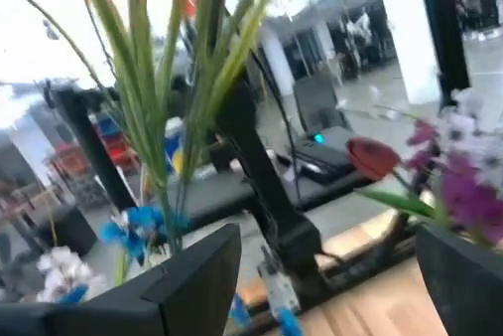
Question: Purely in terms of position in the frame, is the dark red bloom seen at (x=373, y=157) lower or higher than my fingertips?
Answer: higher

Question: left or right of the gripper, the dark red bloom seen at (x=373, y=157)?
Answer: right

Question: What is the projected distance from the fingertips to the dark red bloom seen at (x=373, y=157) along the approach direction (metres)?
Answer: 0.180

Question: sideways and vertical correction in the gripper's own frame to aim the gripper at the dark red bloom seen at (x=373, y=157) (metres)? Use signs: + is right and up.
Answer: [0.054, -0.022]

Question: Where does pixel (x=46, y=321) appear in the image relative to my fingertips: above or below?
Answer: below

